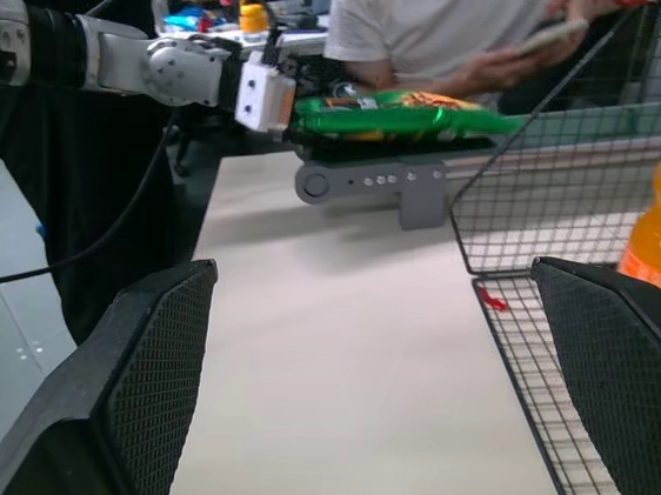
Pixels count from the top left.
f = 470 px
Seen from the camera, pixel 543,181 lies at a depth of 44.4 centimetres.
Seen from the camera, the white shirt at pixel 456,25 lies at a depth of 81.8 centimetres.
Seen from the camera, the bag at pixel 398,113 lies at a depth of 40.8 centimetres.
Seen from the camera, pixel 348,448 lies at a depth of 25.7 centimetres.
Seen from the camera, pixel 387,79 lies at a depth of 85.4 centimetres.
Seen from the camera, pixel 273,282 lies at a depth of 39.7 centimetres.
